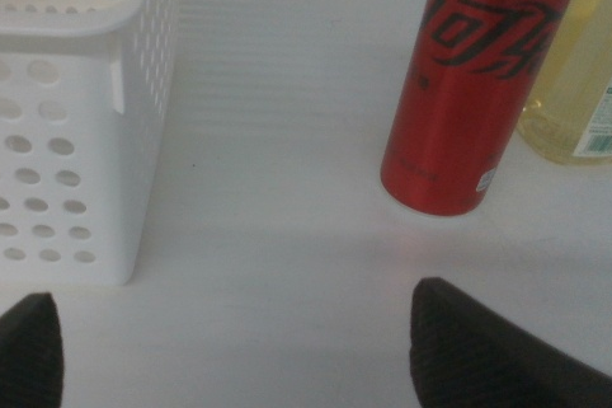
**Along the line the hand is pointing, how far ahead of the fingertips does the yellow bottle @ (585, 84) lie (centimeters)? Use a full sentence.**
The approach-axis offset between the TCP and the yellow bottle @ (585, 84) is 21.7cm.

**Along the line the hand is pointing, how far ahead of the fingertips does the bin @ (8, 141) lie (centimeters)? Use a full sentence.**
The approach-axis offset between the TCP and the bin @ (8, 141) is 9.8cm.

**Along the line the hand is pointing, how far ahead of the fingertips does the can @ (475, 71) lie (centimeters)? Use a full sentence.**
The approach-axis offset between the TCP and the can @ (475, 71) is 14.5cm.

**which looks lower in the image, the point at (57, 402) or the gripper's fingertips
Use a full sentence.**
In the image, the point at (57, 402) appears lower than the gripper's fingertips.

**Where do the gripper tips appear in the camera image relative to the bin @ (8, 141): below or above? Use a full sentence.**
In the camera image, the gripper tips are below the bin @ (8, 141).

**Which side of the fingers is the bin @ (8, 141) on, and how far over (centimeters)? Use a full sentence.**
For the fingers to line up with the bin @ (8, 141), the hand should shift 8.1cm to the left.

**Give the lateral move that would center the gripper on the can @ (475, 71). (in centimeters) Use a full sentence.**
Laterally, the can @ (475, 71) lies away from the gripper tips by 10.3cm to the right.

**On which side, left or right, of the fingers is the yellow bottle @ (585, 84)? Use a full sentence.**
Relative to the gripper, the yellow bottle @ (585, 84) is on the right.

